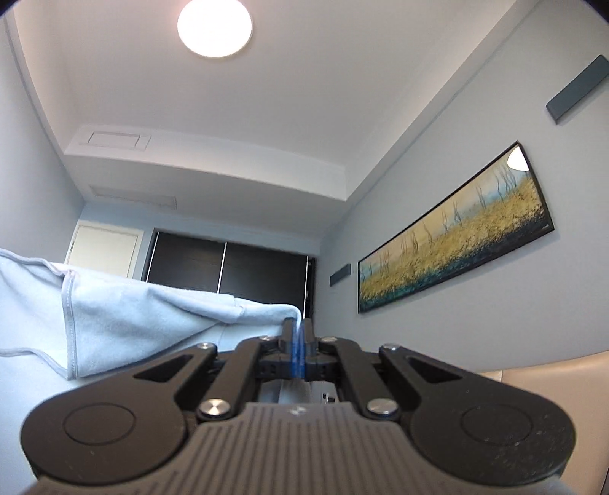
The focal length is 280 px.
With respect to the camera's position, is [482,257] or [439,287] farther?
[439,287]

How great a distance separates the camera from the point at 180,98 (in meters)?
1.773

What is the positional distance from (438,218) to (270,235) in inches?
83.43

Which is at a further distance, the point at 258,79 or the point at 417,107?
the point at 258,79

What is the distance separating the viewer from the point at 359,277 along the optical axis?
2181 mm

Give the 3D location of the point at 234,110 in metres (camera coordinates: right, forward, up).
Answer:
(-0.489, 1.916, 1.111)

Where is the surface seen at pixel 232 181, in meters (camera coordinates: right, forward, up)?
(-0.561, 2.306, 0.638)

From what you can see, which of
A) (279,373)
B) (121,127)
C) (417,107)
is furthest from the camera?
(121,127)

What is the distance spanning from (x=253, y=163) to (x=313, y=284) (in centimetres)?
153.1

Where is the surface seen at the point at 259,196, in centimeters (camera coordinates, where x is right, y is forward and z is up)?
(-36.0, 251.3, 54.8)

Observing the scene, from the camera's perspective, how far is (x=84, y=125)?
1893mm

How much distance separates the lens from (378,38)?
1.259 metres

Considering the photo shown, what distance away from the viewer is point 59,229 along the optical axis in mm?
2143

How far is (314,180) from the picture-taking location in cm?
244.6

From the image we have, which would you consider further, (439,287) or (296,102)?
(296,102)

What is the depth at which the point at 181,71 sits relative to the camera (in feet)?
5.073

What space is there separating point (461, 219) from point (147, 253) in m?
2.800

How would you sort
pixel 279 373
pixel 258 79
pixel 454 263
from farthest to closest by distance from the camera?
pixel 258 79 > pixel 454 263 > pixel 279 373

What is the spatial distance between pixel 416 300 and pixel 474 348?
504 mm

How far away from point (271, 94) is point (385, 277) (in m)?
1.482

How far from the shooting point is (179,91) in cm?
171.1

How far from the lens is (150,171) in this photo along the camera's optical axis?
2.169m

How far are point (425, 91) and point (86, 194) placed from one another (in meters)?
3.285
